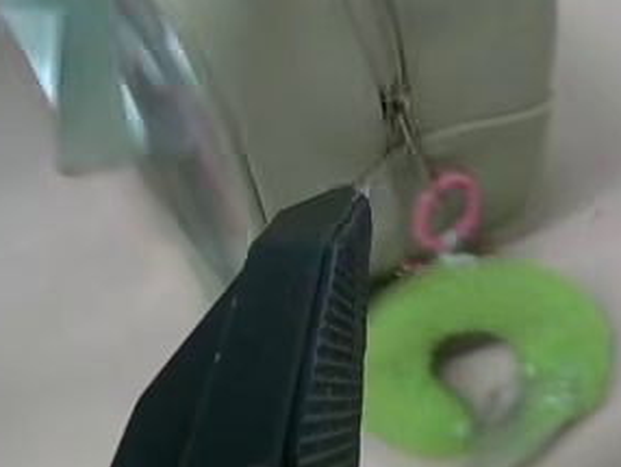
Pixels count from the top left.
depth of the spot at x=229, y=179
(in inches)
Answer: 7.4 inches
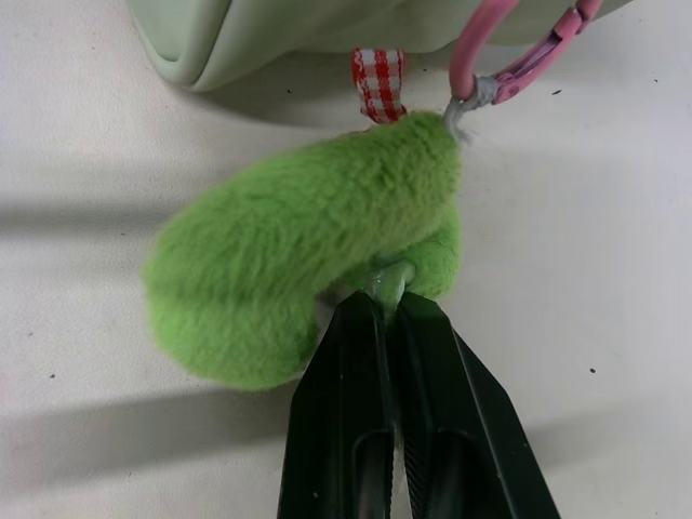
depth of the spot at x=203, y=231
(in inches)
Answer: 2.7 inches
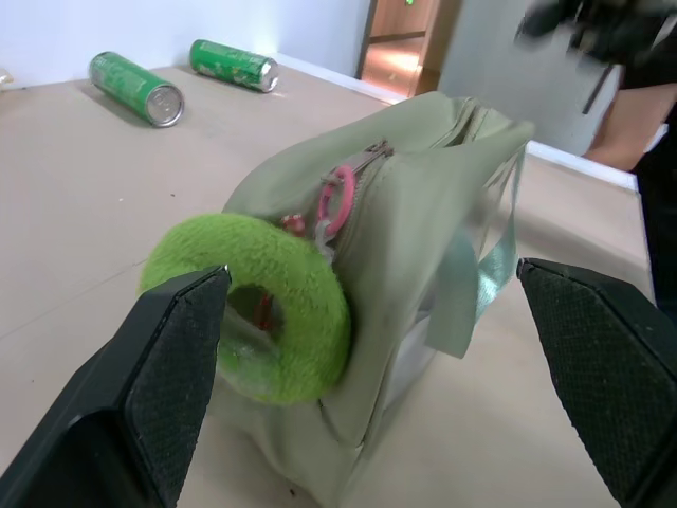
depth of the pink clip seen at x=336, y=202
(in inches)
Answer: 5.5 inches
